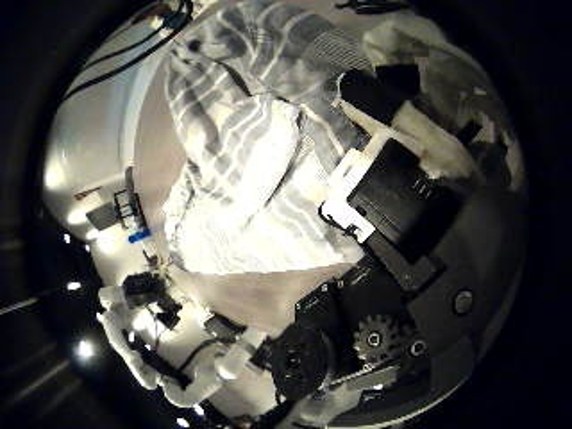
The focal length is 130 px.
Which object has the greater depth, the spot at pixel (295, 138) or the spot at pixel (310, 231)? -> spot at pixel (310, 231)
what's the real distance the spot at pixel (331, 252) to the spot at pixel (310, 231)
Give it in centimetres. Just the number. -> 3.8
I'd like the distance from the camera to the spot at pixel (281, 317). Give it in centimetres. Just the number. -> 27.0
